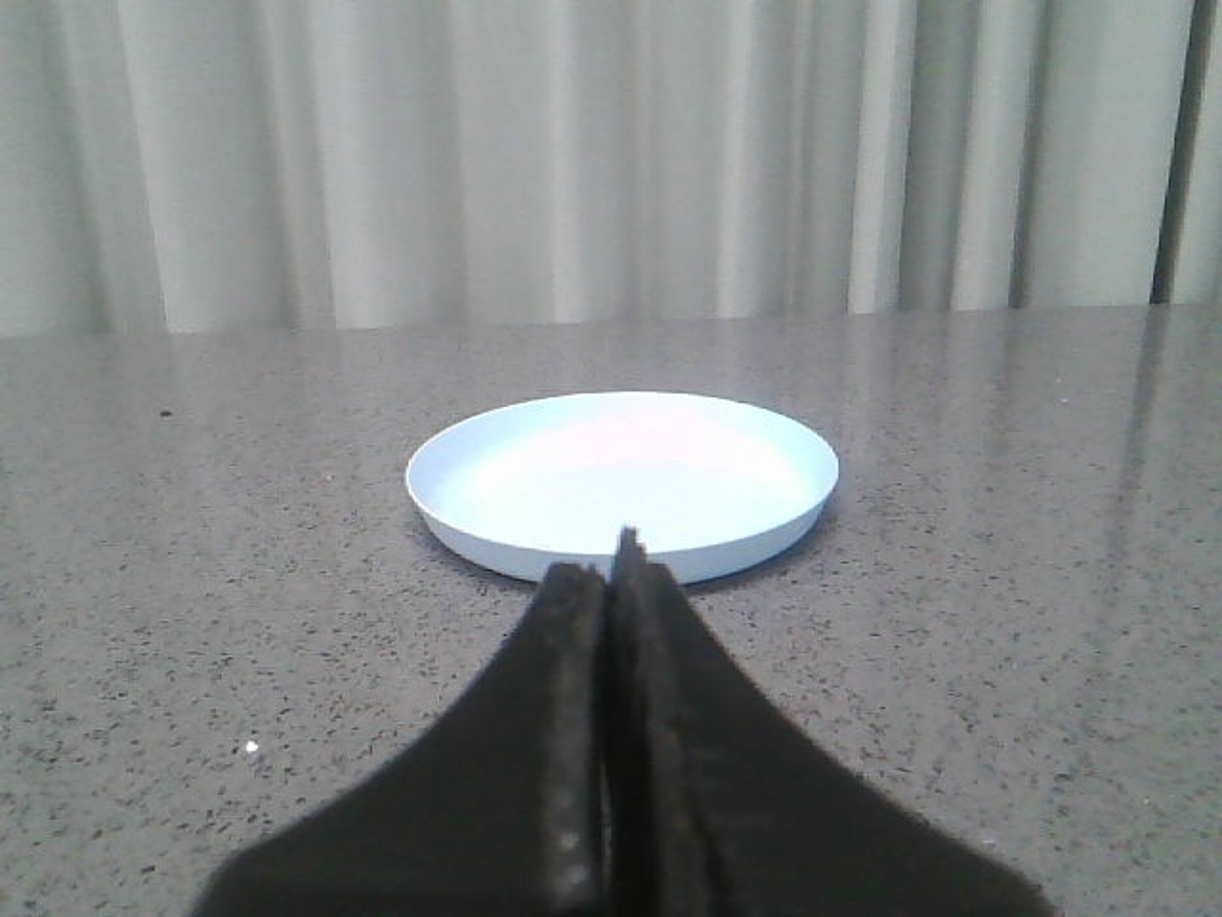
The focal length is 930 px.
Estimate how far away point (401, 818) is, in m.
0.06
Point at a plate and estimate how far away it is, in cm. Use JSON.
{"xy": [527, 486], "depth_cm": 42.9}
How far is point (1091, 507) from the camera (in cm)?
39.2
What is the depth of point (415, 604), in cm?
33.2
